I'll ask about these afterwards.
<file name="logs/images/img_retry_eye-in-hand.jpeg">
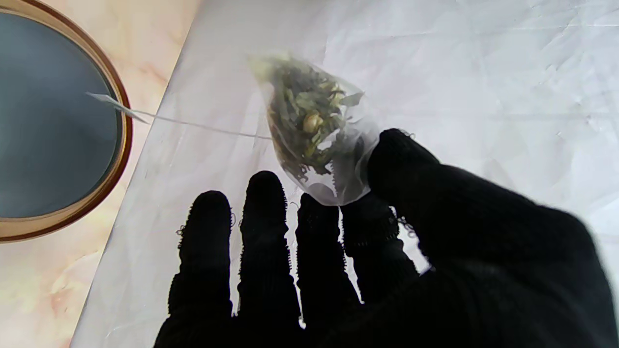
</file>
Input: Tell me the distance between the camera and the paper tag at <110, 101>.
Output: 14.2 cm
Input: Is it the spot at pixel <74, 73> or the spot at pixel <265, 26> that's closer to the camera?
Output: the spot at pixel <74, 73>
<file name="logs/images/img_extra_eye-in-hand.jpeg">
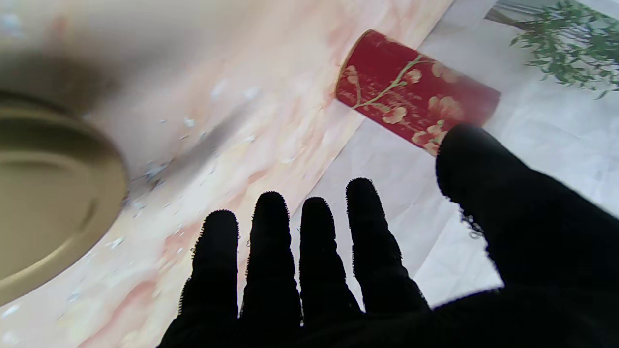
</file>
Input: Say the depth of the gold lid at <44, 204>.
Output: 10.7 cm
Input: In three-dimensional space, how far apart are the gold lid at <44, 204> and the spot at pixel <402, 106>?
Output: 30.7 cm
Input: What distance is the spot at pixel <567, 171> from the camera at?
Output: 49.6 cm
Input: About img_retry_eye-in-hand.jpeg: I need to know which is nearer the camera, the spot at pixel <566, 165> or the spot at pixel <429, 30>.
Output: the spot at pixel <566, 165>
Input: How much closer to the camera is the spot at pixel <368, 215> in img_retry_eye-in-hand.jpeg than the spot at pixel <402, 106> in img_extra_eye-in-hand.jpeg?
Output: 20.7 cm
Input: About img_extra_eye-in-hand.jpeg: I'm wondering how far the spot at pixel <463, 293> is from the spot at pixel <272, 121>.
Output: 39.6 cm
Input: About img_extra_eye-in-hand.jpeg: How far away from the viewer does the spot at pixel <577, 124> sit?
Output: 53.6 cm
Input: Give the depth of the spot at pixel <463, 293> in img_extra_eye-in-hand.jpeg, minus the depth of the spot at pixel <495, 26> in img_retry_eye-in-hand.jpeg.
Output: 5.7 cm
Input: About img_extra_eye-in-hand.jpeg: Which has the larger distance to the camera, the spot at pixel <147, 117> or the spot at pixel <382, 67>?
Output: the spot at pixel <382, 67>
